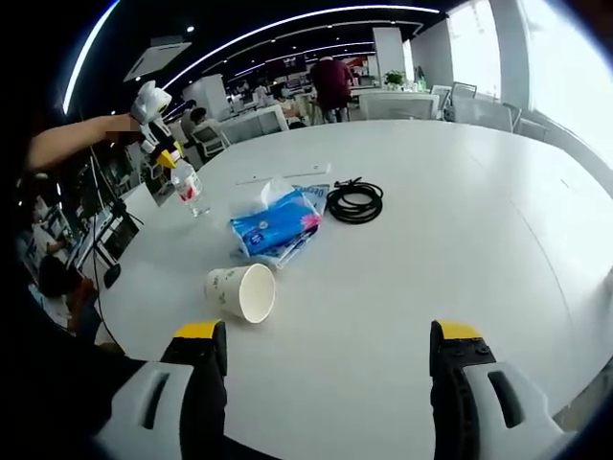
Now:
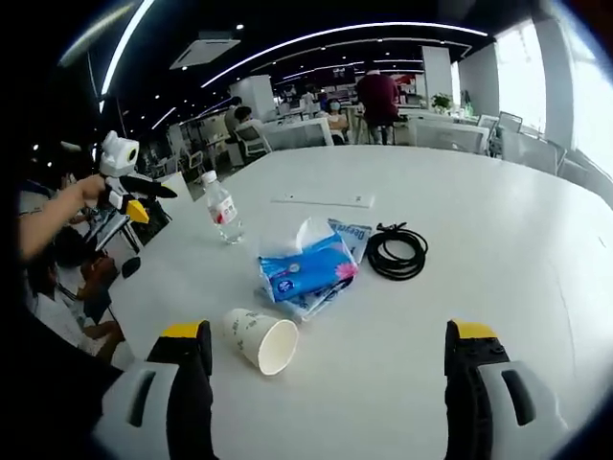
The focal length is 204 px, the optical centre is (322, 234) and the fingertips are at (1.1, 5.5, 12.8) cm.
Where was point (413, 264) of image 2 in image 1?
[371, 208]
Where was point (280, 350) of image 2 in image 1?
[260, 298]
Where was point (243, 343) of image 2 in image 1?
[225, 295]
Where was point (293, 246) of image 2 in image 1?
[259, 201]
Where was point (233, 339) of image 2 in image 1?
[215, 295]
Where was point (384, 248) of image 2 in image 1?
[343, 200]
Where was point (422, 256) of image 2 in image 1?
[379, 201]
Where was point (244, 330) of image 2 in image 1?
[223, 282]
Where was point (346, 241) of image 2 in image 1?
[307, 196]
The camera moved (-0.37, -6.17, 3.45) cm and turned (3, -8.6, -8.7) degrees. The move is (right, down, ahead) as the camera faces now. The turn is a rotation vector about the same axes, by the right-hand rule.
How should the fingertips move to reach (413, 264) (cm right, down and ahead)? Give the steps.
In image 1: (371, 208)
Lens distortion: too large to triangulate
Estimated depth ≈ 31.8 cm
Right of the camera ≈ 15.4 cm
Down from the camera ≈ 5.0 cm
From the fingertips = (right, down, depth) − fingertips = (15.4, 5.0, 31.8) − (1.1, 5.5, 12.8) = (14.3, -0.5, 19.0) cm
Is that point where the fingertips would close? no
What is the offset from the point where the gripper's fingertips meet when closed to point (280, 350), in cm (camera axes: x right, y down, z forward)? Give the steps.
In image 1: (260, 298)
Lens distortion: too large to triangulate
Estimated depth ≈ 23.7 cm
Right of the camera ≈ -5.6 cm
Down from the camera ≈ 15.5 cm
From the fingertips = (right, down, depth) − fingertips = (-5.6, 15.5, 23.7) − (1.1, 5.5, 12.8) = (-6.7, 10.0, 10.9) cm
Is that point where the fingertips would close? no
